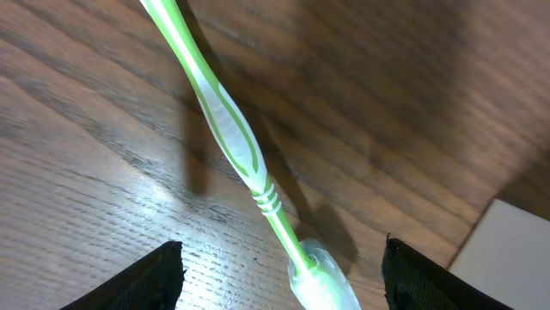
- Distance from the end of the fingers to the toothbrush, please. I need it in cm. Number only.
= 3.1
